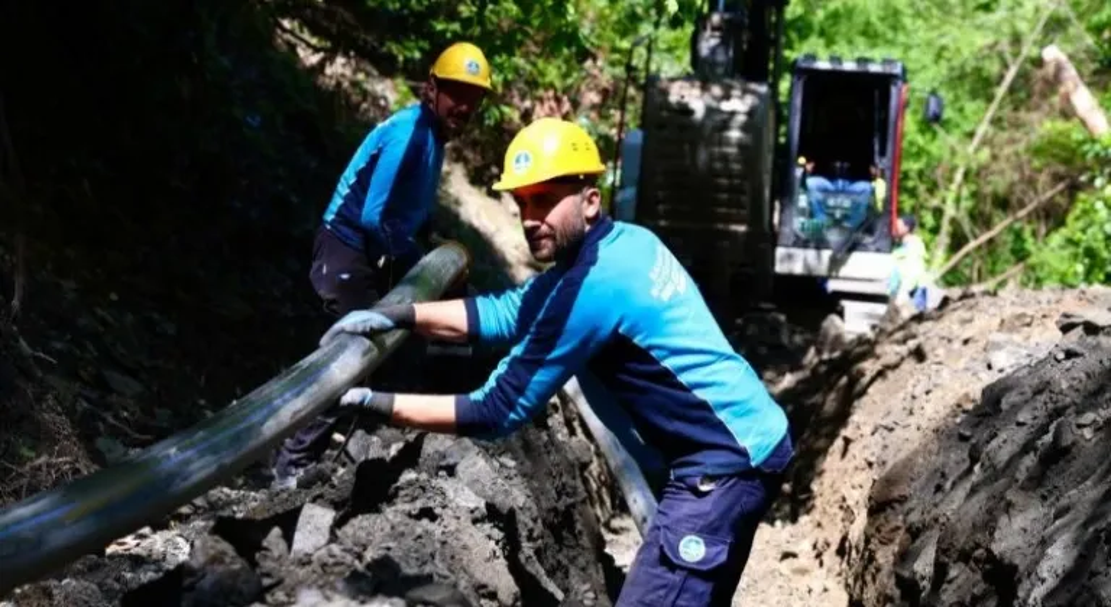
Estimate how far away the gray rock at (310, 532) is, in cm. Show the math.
Edges: (315, 503), (301, 555)
Real size ≈ 15.7 cm
Apparent size = √((315 − 301)² + (555 − 503)²) = 54 px
Focal length ≈ 1520 px
Distance from the camera = focal length × real size / apparent size = 1520 × 15.7 / 54 = 441.9 cm
